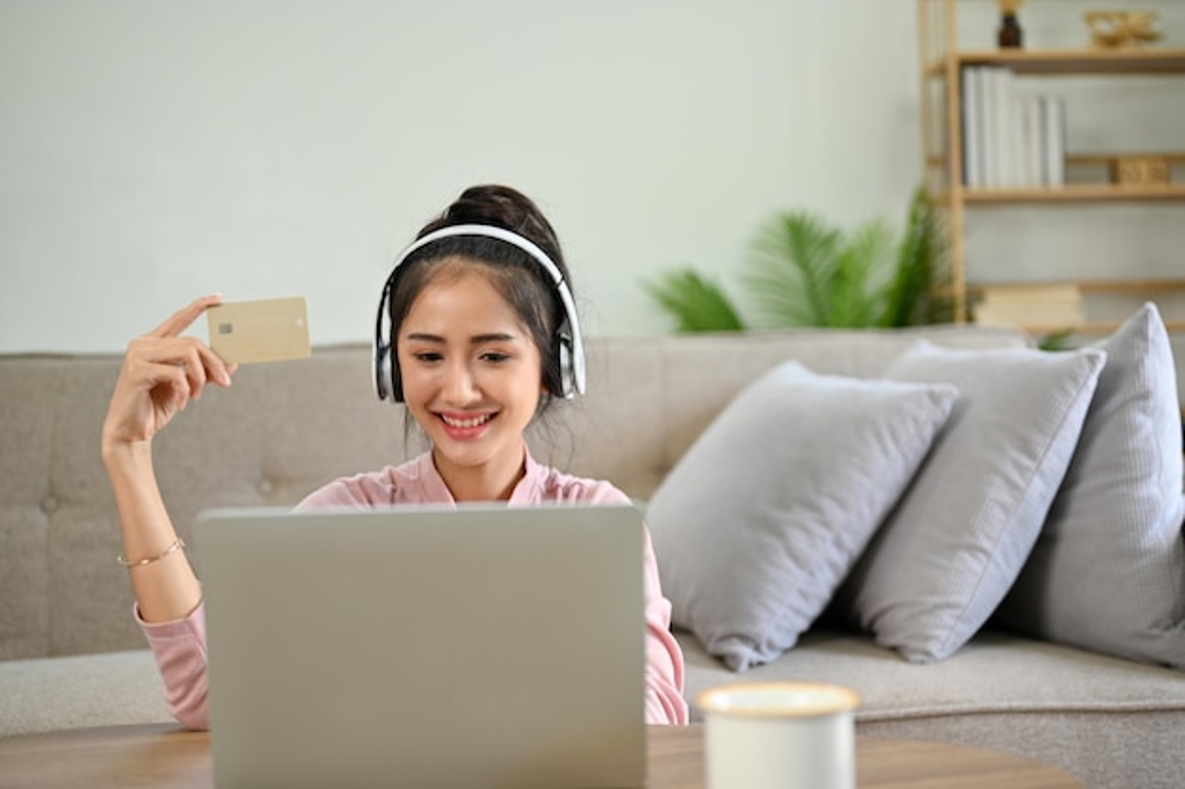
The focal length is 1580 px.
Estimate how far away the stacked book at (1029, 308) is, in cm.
455.9
